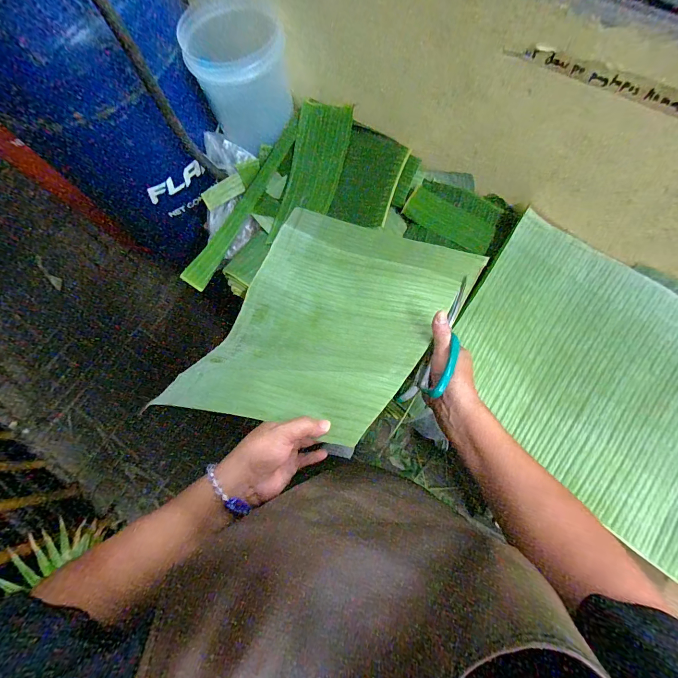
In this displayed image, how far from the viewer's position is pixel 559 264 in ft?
1.899

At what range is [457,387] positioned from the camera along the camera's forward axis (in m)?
0.403

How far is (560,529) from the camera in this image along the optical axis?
310 millimetres

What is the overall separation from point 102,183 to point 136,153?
7.9 cm

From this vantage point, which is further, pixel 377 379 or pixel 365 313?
pixel 365 313

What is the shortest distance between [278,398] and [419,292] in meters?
0.265

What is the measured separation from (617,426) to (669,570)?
0.676ft

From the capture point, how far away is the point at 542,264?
57.9 cm

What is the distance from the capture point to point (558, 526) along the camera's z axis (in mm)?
311

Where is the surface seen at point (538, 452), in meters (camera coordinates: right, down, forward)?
(0.316, 0.180, 0.546)

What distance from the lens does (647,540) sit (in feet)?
1.665

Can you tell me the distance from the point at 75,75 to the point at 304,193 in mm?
363

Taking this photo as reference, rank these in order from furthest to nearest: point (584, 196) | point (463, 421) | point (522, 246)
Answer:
point (522, 246) > point (584, 196) > point (463, 421)

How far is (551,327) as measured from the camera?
567mm

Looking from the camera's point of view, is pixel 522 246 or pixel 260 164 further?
pixel 260 164

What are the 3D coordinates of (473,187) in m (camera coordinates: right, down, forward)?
(0.244, -0.274, 0.626)

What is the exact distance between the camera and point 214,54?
22.32 inches

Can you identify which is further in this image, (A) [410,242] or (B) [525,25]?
(A) [410,242]

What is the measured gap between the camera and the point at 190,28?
21.30 inches

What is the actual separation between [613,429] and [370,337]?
405 mm

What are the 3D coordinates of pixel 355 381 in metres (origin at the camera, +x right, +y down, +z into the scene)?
(0.020, 0.053, 0.434)

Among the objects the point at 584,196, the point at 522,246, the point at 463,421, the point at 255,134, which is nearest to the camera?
the point at 463,421

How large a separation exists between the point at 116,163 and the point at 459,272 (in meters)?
0.617
